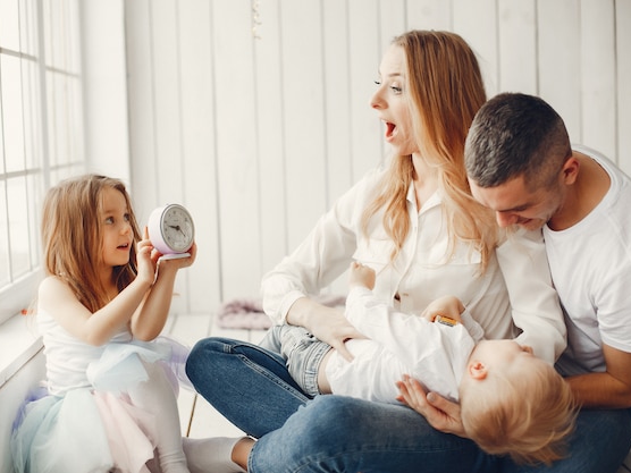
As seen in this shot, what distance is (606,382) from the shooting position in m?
1.89

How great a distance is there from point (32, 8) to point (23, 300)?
37.8 inches

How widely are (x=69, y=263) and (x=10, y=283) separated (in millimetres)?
610

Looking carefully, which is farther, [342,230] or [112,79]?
[112,79]

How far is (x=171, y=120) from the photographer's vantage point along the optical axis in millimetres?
3865

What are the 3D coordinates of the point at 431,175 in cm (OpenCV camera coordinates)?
(28, -15, 218)

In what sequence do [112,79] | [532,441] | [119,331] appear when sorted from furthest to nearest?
1. [112,79]
2. [119,331]
3. [532,441]

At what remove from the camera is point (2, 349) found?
2134 mm

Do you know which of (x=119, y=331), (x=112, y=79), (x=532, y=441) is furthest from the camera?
(x=112, y=79)

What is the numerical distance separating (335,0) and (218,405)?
220 cm

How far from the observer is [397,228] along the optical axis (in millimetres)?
2167

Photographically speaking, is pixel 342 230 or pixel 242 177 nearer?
pixel 342 230

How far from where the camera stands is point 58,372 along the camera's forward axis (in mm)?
2069

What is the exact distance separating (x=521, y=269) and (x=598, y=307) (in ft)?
0.65

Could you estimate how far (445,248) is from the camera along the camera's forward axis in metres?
2.11

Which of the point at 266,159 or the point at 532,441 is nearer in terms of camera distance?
the point at 532,441

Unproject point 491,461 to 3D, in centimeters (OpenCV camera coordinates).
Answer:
(36, 46, 187)

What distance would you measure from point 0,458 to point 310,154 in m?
2.25

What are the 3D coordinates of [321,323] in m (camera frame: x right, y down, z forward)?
(0.01, 0.20, 2.08)

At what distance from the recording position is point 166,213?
203 cm

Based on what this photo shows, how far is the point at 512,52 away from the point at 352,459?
2.52 meters

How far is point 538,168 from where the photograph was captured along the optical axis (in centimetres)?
174

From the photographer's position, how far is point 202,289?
3981mm
